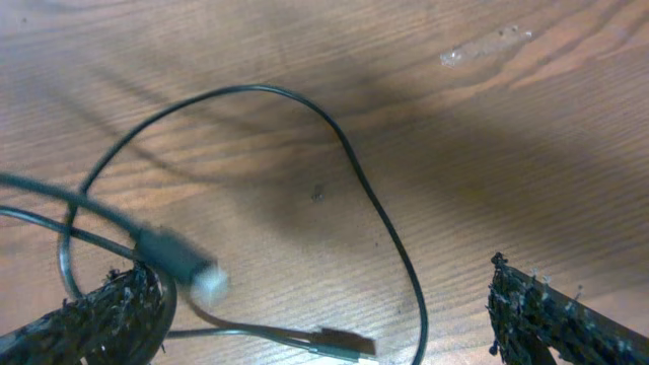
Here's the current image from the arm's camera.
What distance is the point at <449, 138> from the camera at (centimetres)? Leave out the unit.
26.0
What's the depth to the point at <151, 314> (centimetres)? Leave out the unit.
8.8
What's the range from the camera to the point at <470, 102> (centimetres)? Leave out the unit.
26.8
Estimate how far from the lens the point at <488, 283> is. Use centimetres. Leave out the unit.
22.8
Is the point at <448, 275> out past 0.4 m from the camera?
No.
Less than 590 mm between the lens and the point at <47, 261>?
Yes.
